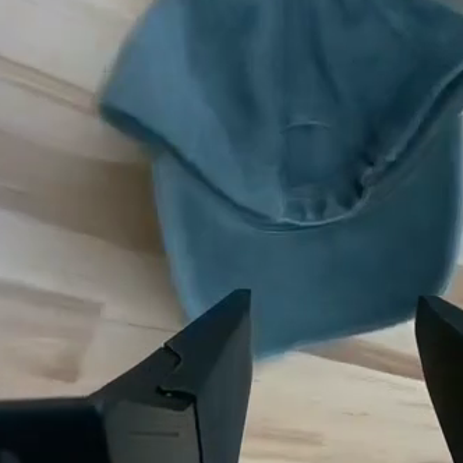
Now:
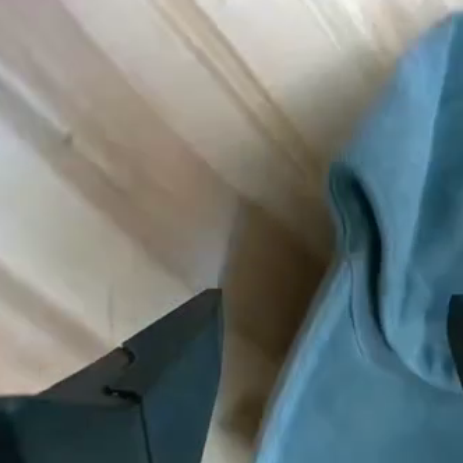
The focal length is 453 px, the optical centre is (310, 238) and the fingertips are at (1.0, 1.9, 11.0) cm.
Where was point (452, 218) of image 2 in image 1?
[257, 112]
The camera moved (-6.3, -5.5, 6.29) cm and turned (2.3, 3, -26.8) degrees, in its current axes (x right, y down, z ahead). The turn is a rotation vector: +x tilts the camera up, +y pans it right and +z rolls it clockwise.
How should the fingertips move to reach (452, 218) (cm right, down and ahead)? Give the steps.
Same point in image 1: (257, 112)
Lens distortion: small
With the camera's turn undone = (257, 112) rotated by (-2.3, -3, 26.8) degrees = (293, 115)
Disparity in x = 293 − 452 = -159 px
Pixels from centre = 293 − 310 = -17 px
Depth = (focal length × move right − pixels from centre × move ahead) / disparity = (453 × (-6.3) − (-17) × 6.29) / (-159) = (-2853.9 − (-106.93)) / (-159) = -2746.97 / (-159) = 17.3 cm
Right of the camera = (x − centre x) × depth / focal length = (452 − 310) × 17.3 / 453 = 5.4 cm
Down from the camera = (y − centre y) × depth / focal length = (218 − 238) × 17.3 / 453 = -0.8 cm
From the fingertips = (right, down, depth) − fingertips = (5.4, -0.8, 17.3) − (1.0, 1.9, 11.0) = (4.4, -2.7, 6.3) cm
Between the fingers? no
